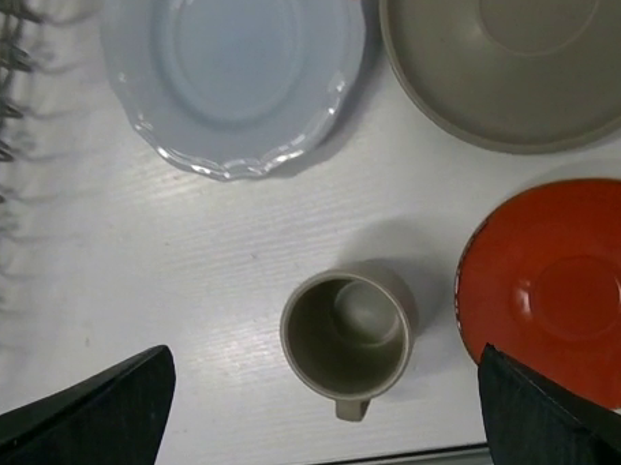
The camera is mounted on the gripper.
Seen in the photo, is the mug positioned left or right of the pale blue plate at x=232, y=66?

Right.

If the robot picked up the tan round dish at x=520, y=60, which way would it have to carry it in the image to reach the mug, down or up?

Down.

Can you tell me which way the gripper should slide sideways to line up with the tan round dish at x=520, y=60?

Right.

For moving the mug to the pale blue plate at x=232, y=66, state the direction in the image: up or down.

Up.

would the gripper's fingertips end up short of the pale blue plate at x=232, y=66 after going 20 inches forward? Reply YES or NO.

NO.

